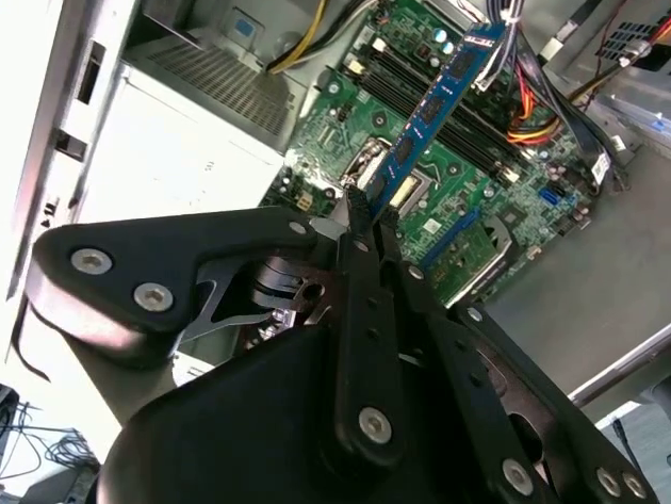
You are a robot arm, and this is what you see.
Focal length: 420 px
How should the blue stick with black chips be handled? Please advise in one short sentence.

It should be held gently by its edges, without touching its metal contacts.

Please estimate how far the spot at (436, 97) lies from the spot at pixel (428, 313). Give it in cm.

9.0 centimeters

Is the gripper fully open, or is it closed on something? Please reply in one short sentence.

The gripper is closed on a blue memory module.

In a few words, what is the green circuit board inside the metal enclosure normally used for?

Connecting a computer's components

